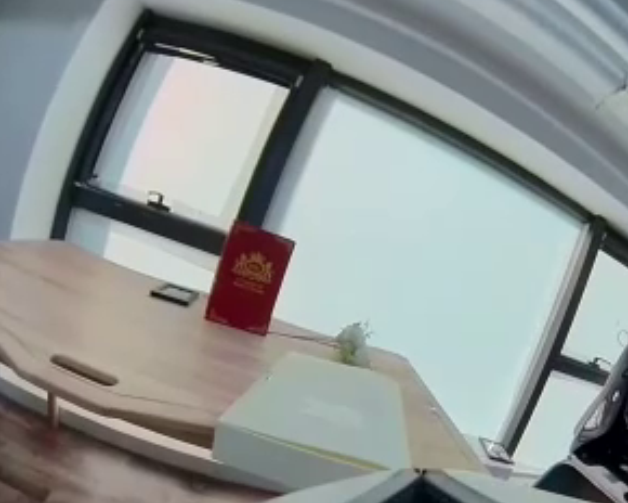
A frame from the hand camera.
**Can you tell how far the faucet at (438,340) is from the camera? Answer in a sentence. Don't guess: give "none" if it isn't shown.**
none

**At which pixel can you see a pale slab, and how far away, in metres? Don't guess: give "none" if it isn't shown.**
(310,415), 0.41 meters

